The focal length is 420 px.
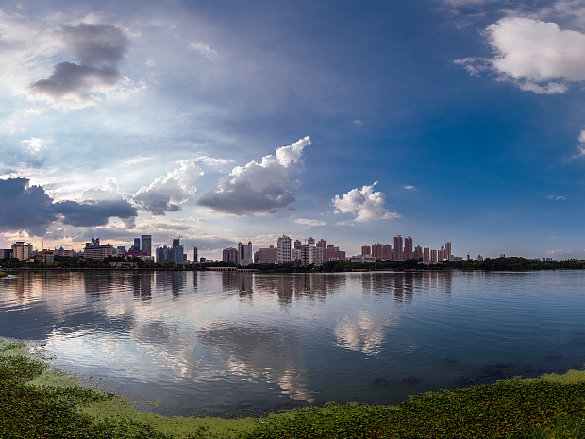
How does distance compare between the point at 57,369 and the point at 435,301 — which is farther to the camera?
the point at 435,301

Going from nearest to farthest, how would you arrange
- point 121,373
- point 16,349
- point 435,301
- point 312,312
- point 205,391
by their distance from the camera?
1. point 205,391
2. point 121,373
3. point 16,349
4. point 312,312
5. point 435,301

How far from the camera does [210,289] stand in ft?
236

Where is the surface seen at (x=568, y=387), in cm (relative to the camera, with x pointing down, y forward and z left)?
(572, 1348, -941)

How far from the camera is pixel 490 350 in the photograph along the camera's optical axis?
21157 millimetres

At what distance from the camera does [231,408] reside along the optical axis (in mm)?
14513

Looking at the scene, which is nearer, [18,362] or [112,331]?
[18,362]

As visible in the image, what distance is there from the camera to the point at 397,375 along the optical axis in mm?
17507

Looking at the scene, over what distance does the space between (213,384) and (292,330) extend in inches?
477

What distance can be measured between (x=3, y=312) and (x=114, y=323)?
13.5 metres

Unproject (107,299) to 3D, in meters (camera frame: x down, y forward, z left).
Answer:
(9.12, 51.89, 20.74)

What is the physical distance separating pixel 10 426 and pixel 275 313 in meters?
26.8

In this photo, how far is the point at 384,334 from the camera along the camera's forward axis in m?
26.6

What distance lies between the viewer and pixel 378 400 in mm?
14481

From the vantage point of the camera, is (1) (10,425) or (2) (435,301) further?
(2) (435,301)

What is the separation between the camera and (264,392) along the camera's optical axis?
52.6ft

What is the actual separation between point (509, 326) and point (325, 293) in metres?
33.6

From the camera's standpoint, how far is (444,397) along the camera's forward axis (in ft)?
44.8

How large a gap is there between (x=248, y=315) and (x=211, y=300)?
15.4 m

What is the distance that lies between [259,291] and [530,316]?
137ft

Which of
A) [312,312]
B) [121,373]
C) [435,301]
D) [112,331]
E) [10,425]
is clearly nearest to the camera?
[10,425]

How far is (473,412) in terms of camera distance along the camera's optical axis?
11.7 meters

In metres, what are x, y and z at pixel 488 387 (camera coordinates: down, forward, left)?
(5.93, 14.35, -6.96)
